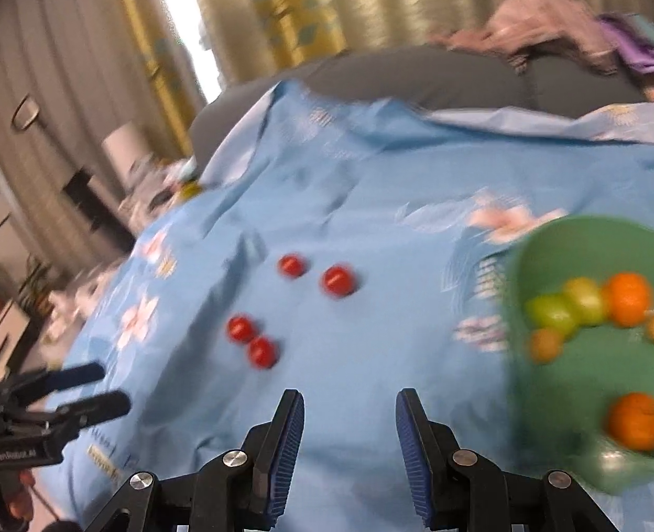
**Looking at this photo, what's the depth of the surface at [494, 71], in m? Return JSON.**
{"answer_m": 0.469}

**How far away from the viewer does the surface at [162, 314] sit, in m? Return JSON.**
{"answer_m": 0.376}

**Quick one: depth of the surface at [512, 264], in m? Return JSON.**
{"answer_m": 0.174}

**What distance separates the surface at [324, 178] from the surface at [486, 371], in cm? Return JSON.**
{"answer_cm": 36.6}

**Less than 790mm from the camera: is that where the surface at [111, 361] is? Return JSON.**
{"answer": true}

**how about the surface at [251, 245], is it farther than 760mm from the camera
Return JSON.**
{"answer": false}

